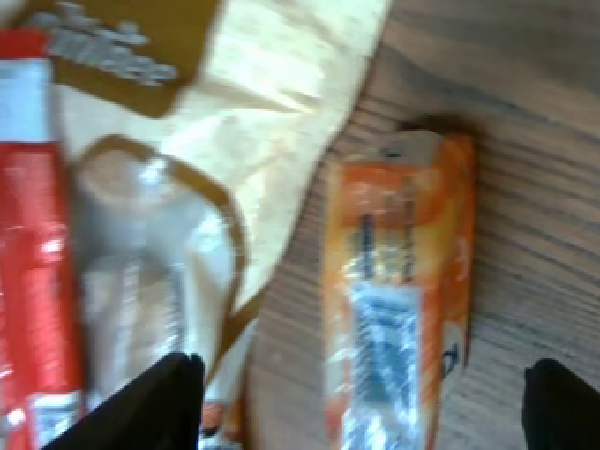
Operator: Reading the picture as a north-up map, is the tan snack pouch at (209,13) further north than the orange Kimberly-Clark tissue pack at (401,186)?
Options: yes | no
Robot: yes
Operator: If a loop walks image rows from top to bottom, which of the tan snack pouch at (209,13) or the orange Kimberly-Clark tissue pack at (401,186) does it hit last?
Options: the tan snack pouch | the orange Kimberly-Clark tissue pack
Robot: the orange Kimberly-Clark tissue pack
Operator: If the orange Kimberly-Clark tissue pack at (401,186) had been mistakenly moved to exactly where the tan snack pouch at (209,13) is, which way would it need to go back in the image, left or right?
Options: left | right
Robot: right
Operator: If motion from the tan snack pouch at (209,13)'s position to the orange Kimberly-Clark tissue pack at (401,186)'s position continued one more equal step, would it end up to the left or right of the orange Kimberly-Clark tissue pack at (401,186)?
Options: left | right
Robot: right
